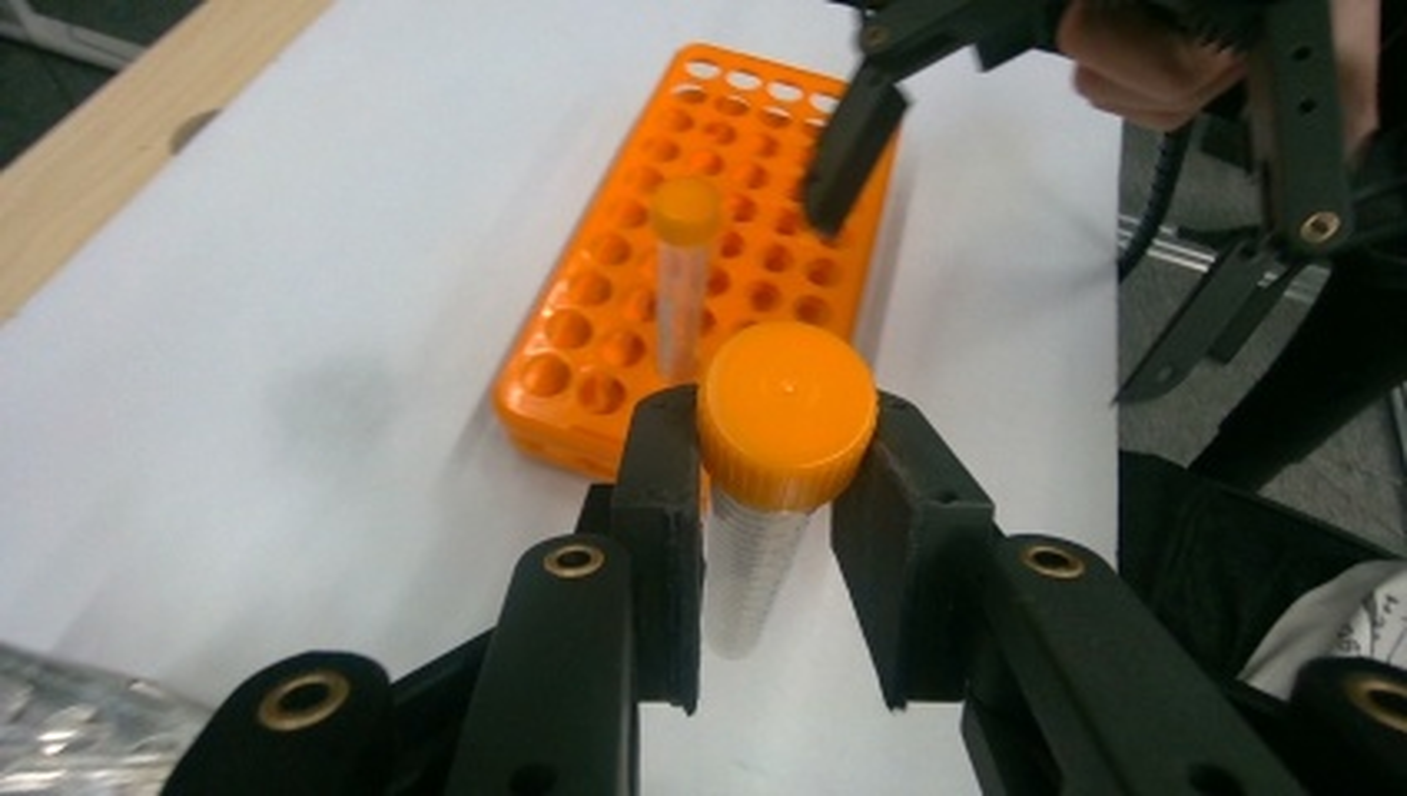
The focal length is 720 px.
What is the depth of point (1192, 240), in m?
1.341
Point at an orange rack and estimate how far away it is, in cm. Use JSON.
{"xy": [731, 124], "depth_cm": 35.5}
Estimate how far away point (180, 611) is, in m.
0.268
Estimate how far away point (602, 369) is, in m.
0.278
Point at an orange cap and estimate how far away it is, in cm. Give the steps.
Position in the image: (788, 399)
Edges: (786, 323), (786, 509)
Size in the image = 509 − 323 = 186 px
Physical size ≈ 2.3 cm
Depth = focal length × physical size ÷ size in the image = 720 × 2.3 ÷ 186 = 8.9 cm
